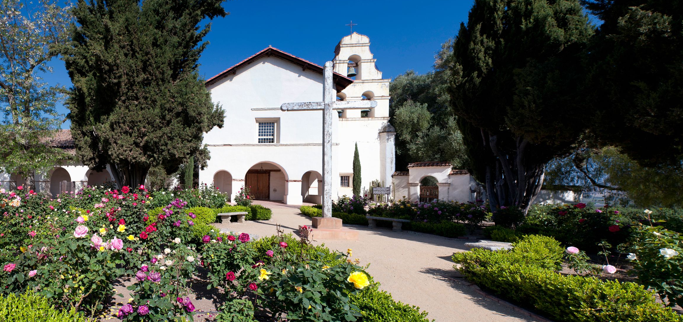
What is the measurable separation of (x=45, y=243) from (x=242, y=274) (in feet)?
6.11

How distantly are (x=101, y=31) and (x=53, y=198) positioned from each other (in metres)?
5.34

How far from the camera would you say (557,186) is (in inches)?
701

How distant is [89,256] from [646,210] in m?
8.07

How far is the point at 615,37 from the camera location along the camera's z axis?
20.7 feet

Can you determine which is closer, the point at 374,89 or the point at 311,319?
the point at 311,319

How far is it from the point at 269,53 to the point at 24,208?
1400 centimetres

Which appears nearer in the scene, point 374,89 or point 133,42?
point 133,42

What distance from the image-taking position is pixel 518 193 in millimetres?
9652

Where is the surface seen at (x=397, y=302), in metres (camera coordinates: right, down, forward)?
(0.63, 1.60, 3.76)

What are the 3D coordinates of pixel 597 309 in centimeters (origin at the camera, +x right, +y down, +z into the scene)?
(251, 147, 335)

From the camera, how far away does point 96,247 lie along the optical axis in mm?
3146

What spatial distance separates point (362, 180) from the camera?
69.3ft

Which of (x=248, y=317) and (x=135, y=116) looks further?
(x=135, y=116)

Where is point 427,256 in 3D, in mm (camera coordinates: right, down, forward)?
(1703, 1907, 6620)

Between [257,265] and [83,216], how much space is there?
193 centimetres

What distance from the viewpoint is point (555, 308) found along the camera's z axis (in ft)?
12.1

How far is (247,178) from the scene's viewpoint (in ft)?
69.4

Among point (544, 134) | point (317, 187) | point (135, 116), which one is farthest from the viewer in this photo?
point (317, 187)

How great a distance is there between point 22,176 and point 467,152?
2134cm

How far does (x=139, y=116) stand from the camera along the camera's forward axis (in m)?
9.63

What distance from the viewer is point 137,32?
9.78m

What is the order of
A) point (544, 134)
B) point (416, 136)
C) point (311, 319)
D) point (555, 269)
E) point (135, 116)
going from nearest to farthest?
1. point (311, 319)
2. point (555, 269)
3. point (544, 134)
4. point (135, 116)
5. point (416, 136)
